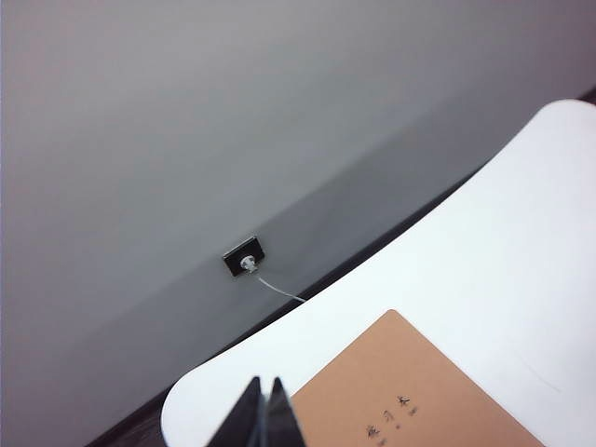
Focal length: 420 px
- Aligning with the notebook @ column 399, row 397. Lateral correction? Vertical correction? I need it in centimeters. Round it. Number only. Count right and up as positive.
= (10, -29)
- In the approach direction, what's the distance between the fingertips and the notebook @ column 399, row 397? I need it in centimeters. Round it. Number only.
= 23
